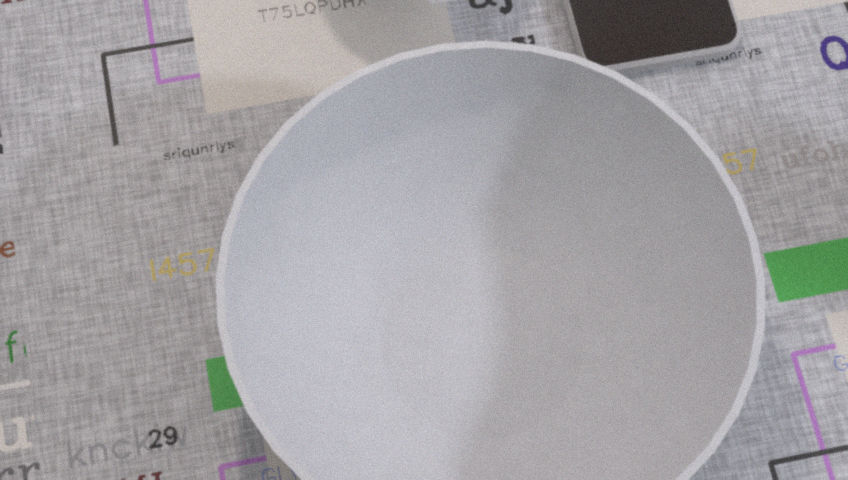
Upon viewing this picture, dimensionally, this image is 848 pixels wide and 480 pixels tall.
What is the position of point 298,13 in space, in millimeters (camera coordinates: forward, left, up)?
(679, 54, 97)

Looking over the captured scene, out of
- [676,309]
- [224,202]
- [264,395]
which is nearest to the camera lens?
[264,395]

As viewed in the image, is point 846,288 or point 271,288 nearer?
point 271,288

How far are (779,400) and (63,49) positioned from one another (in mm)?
329

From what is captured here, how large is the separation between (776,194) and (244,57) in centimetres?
23.0

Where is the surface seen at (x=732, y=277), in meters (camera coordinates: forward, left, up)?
(0.577, -0.113, -0.014)

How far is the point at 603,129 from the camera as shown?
61.0 cm

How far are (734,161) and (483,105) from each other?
11.3cm

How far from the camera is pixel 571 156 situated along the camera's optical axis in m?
0.622

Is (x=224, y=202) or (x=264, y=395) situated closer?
(x=264, y=395)

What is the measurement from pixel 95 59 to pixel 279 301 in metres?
0.150

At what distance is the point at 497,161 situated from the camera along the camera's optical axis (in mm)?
629

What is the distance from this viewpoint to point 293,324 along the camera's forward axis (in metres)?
0.598

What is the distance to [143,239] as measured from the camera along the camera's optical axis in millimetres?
637

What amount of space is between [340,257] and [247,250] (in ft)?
0.168

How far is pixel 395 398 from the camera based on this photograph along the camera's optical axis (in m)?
0.607

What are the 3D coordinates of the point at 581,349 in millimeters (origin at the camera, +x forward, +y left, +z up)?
(617, -62, -43)

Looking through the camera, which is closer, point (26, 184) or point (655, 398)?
point (655, 398)

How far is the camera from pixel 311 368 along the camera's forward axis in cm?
59.7

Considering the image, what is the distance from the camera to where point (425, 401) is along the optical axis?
60.8 centimetres

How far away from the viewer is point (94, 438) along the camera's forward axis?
1.982 ft

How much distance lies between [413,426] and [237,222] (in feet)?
0.347

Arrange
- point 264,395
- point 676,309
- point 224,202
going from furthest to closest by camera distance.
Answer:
point 224,202 > point 676,309 > point 264,395
